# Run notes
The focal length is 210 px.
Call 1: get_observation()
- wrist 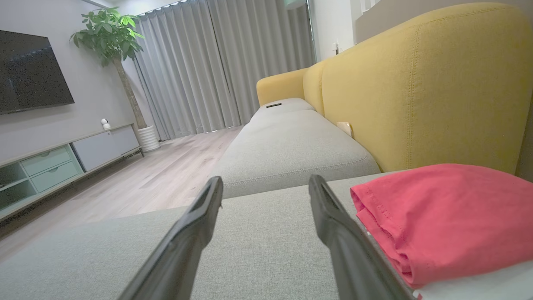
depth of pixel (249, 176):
0.65 meters
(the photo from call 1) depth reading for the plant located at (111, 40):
2.79 meters
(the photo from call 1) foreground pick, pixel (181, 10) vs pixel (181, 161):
pixel (181, 161)
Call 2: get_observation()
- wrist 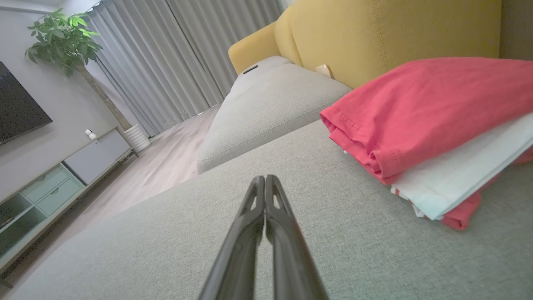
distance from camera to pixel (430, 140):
0.16 meters
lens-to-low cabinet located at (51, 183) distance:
1.77 meters
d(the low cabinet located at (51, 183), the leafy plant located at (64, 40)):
1.86 meters
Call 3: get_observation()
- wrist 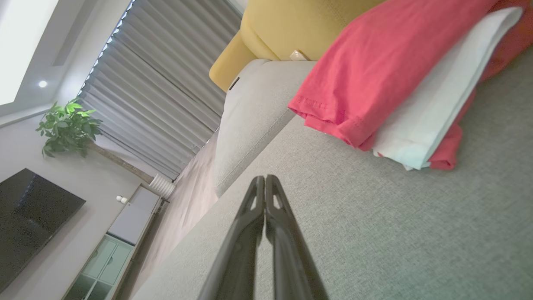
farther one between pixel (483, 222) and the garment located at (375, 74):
the garment located at (375, 74)
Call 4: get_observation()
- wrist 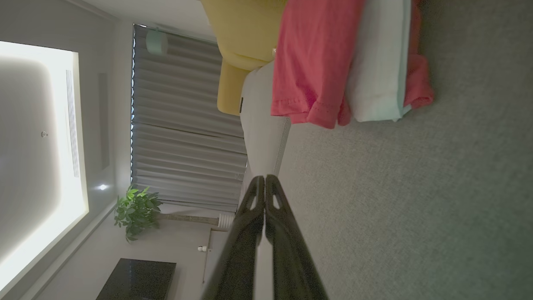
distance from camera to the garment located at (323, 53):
0.16 meters
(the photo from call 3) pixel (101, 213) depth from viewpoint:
2.55 meters
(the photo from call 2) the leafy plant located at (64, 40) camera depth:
2.51 meters
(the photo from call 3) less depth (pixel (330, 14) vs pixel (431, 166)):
pixel (431, 166)
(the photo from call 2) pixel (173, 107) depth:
3.78 meters
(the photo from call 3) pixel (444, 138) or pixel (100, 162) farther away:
pixel (100, 162)
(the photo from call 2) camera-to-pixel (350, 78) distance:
0.70 meters
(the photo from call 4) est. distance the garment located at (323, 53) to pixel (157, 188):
4.46 meters
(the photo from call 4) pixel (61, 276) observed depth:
2.25 meters
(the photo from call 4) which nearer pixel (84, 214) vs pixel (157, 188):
pixel (84, 214)
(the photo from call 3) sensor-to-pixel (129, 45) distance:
3.25 meters
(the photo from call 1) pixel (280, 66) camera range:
3.58 meters
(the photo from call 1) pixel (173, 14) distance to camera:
3.46 meters
